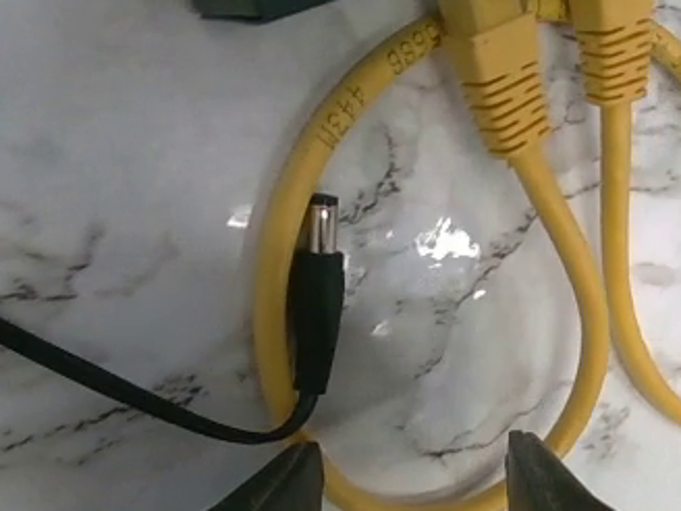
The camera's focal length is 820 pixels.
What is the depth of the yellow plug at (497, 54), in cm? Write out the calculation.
True span ≈ 1.4 cm
Edges: (455, 68), (538, 41)
Span in pixels = √((538 - 455)² + (68 - 41)²) = 87 px
Depth = focal length · true span / span in pixels = 820 · 1.4 / 87 = 13.2 cm
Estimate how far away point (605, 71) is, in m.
0.15
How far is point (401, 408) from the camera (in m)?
0.17
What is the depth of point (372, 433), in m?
0.17
